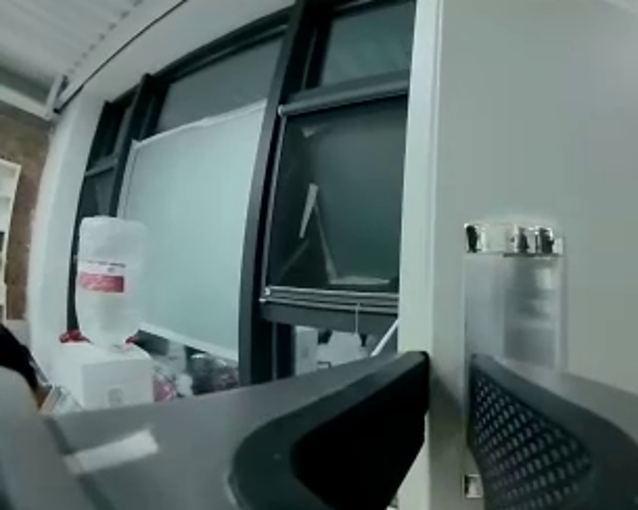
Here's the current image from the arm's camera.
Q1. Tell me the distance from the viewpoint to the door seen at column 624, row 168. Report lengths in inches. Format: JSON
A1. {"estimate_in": 3.5}

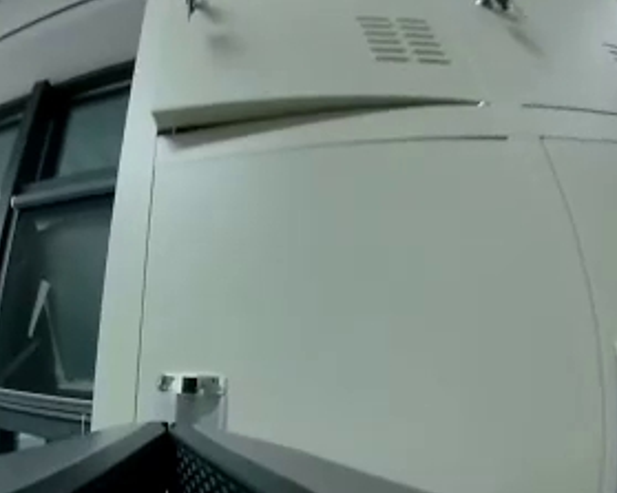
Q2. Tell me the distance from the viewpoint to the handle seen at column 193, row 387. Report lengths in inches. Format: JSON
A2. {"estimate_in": 6.7}

